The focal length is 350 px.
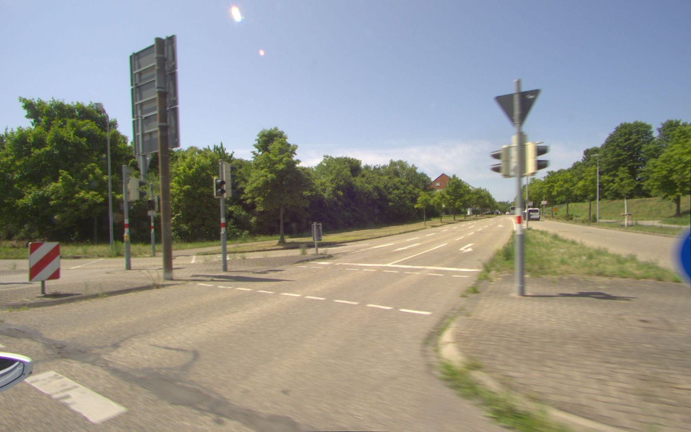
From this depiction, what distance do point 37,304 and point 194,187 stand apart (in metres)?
24.1

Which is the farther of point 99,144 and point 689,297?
point 99,144

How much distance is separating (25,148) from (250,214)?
1754 cm

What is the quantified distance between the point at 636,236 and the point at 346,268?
23.8 m

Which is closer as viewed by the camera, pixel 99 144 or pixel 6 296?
pixel 6 296

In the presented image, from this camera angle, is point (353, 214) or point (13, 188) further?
point (353, 214)

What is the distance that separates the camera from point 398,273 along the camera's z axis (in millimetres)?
10518

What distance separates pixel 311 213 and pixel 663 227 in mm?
32944

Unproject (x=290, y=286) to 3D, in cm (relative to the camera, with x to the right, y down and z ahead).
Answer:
(-133, 149, 855)

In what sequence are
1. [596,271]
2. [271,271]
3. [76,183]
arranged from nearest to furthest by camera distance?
[596,271], [271,271], [76,183]

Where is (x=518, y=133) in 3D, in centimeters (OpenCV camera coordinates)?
(341, -170, 700)

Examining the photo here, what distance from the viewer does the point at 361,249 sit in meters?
19.9

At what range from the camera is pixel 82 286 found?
322 inches

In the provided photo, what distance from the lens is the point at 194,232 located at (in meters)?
30.4

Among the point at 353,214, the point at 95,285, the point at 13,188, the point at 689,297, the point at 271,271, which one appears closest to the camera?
the point at 689,297

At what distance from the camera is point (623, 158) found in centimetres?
5930

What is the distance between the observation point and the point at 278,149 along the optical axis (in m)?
24.7

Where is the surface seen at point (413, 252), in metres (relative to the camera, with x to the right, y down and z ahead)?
(3.36, 1.41, 17.57)

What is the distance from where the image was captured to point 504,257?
12.0 meters

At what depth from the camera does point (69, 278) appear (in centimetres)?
1014

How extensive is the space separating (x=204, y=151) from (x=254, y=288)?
34.0 m

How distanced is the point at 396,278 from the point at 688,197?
56.2 meters

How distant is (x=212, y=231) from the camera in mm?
32877
